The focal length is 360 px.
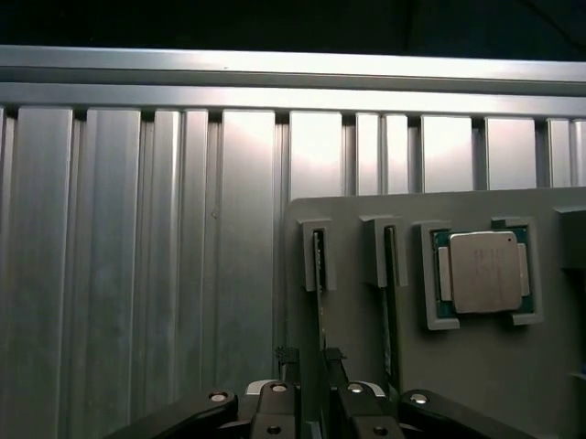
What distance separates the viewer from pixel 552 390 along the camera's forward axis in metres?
0.204

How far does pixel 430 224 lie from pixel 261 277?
9.8cm

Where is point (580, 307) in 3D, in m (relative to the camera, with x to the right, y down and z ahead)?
(0.167, 0.049, 0.206)

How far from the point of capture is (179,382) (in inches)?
7.86

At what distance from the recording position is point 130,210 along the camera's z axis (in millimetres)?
206

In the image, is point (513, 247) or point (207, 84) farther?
point (207, 84)

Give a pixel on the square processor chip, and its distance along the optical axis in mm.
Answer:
(482, 272), 191 mm

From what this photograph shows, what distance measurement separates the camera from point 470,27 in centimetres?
115.9

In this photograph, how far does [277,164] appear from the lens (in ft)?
0.697

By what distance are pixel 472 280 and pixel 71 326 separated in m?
0.221

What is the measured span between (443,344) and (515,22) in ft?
4.529

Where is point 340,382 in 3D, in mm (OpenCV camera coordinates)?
(15, 52, 116)

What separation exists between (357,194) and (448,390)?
12.2cm

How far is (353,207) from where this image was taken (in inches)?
8.10

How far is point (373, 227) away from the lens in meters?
0.187

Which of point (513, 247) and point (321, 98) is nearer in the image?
point (513, 247)

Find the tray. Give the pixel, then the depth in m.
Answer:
[476,367], 0.202 m

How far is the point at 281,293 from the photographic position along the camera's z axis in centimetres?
20.5

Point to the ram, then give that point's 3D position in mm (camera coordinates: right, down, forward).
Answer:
(320, 274), at (14, 26, 186)
